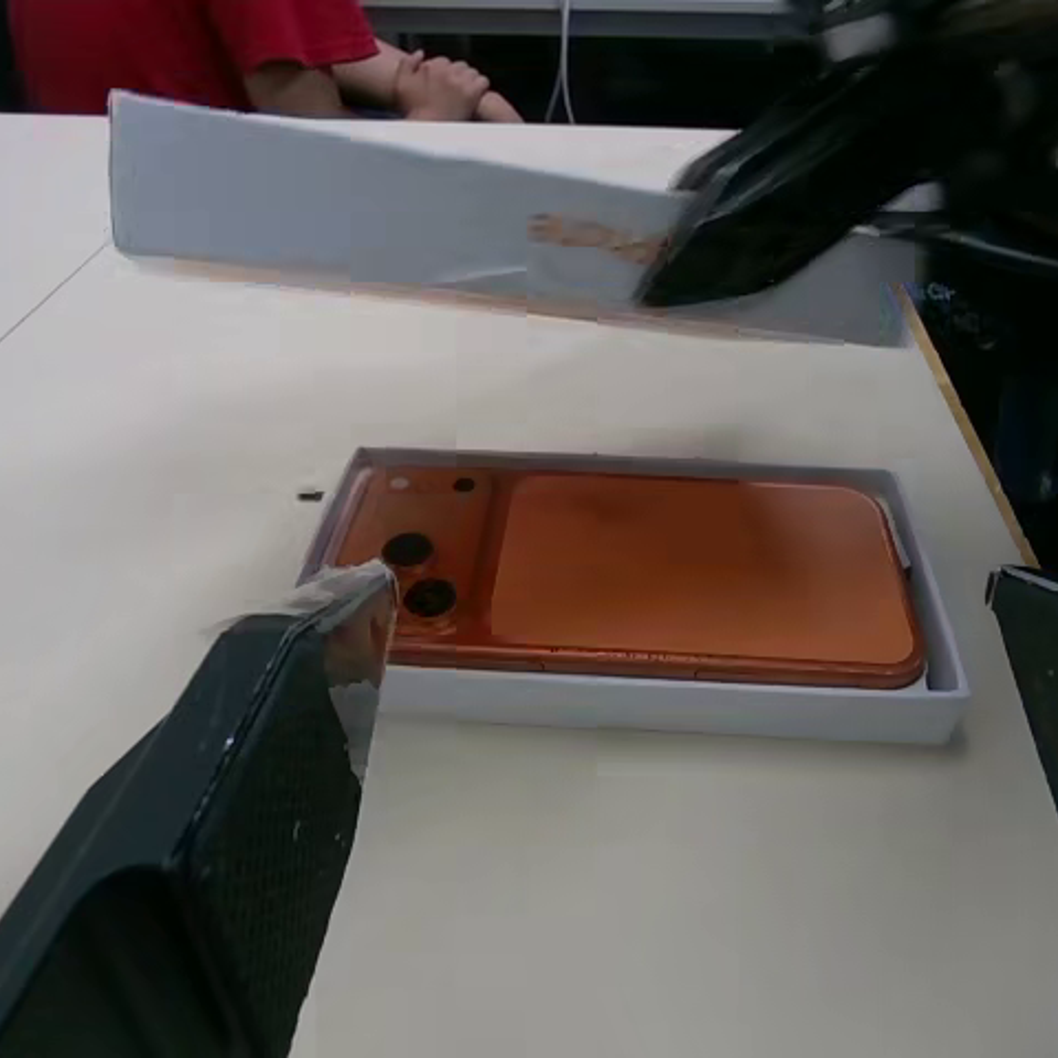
Question: How far into the scene is the phone at <532, 567>, counting from the camera in mm? No need to be exact.
Answer: 241mm

Question: length the phone at <532, 567> please
[mm] No need to be exact.
Answer: 163mm

